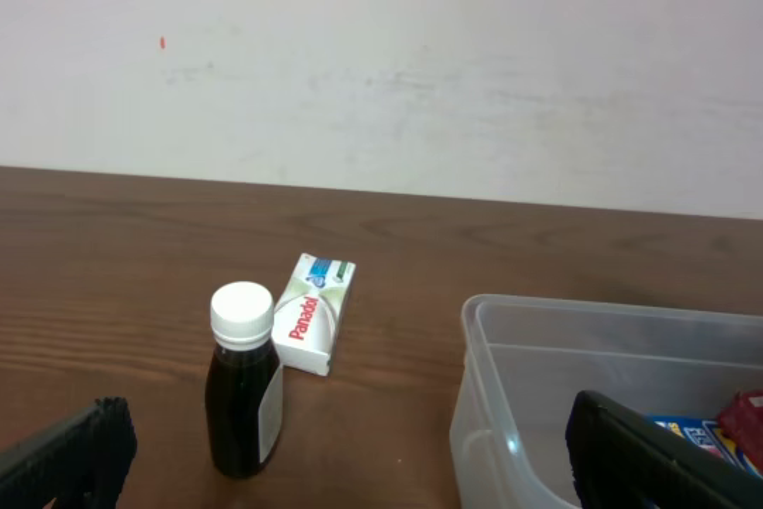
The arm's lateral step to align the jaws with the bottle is five centimetres to the left.
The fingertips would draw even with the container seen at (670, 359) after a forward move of fourteen centimetres.
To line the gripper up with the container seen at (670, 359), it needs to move nineteen centimetres to the right.
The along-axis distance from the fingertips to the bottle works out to ten centimetres.
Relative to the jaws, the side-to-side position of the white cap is five centimetres to the left.
